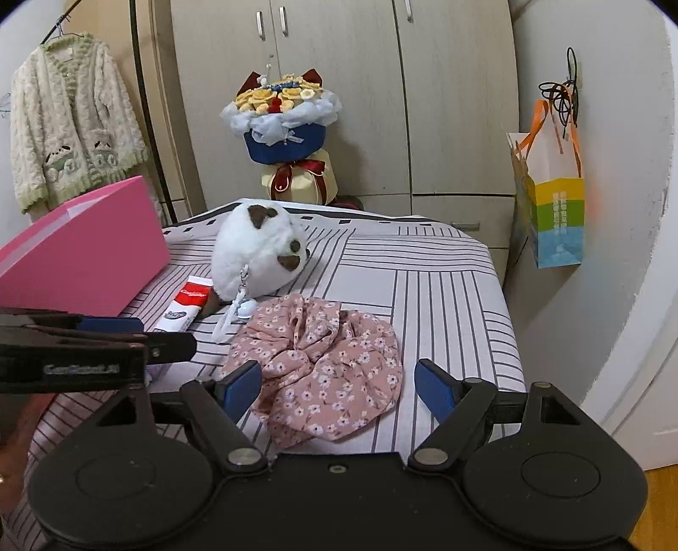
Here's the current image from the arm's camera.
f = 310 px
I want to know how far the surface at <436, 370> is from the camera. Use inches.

4.7 inches

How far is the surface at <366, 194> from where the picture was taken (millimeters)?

951 millimeters

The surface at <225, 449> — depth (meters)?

0.057 meters

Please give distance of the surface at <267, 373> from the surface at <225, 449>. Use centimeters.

11.4 centimeters

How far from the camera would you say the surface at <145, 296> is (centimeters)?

29.7 centimeters

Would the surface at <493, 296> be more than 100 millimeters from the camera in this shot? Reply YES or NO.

YES

